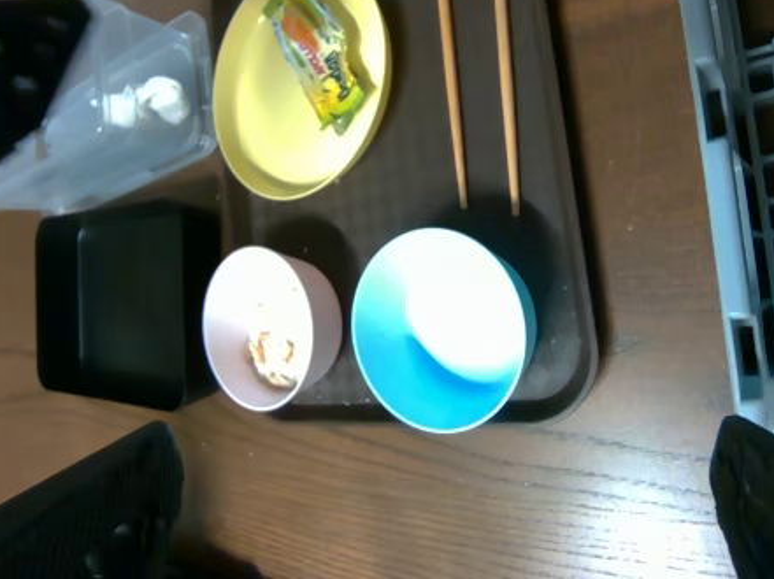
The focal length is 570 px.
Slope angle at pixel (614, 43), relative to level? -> 0 deg
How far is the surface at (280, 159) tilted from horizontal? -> 2 deg
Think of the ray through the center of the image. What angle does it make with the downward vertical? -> 37 deg
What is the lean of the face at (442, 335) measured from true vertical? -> 86 deg
